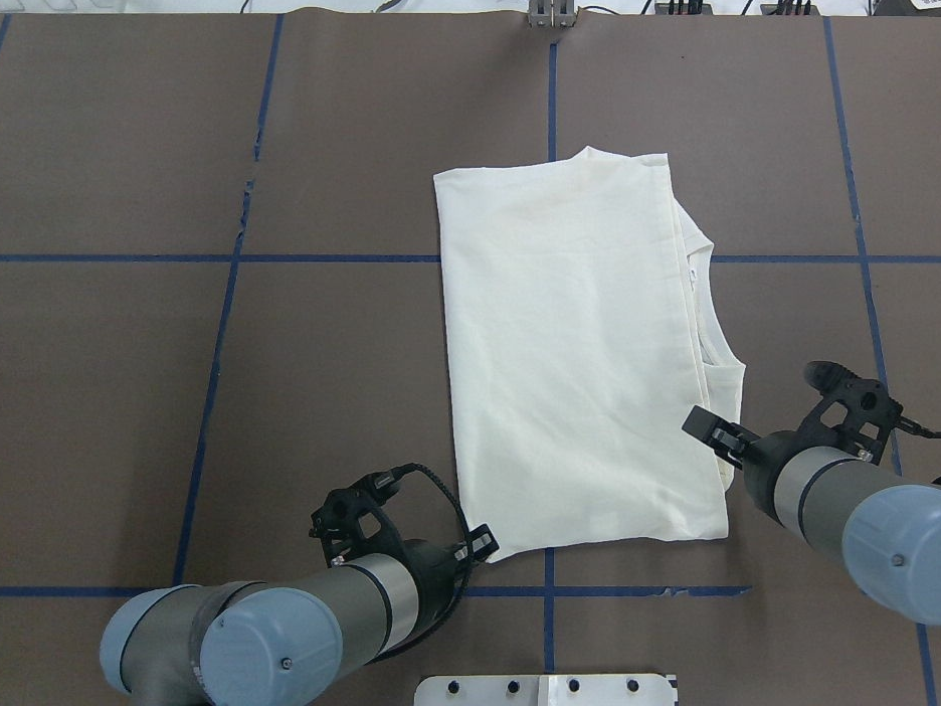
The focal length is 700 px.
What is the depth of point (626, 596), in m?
0.76
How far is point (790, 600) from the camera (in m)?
0.76
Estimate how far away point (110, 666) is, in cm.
49.6
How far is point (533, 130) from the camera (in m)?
0.97
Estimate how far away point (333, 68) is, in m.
1.00
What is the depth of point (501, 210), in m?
0.89
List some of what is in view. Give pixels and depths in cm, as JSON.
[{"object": "aluminium frame post", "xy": [551, 4], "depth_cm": 99.1}]
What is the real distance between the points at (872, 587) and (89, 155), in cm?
105.2
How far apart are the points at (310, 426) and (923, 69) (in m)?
0.97
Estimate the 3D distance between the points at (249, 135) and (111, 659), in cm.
69.5
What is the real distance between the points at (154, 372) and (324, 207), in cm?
28.8
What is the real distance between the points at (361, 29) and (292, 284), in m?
0.41
